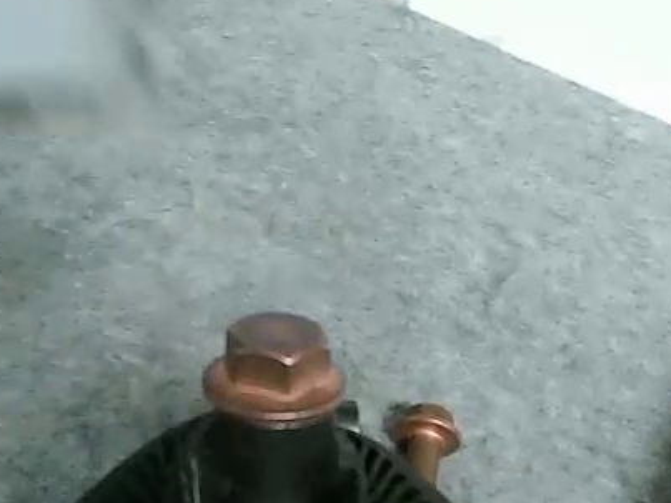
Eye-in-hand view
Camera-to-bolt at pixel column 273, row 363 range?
about 0.103 meters
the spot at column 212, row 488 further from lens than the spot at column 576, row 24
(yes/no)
no
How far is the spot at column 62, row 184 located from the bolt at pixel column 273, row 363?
about 0.212 meters
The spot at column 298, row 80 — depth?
about 0.381 meters
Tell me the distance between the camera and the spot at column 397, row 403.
about 0.240 meters
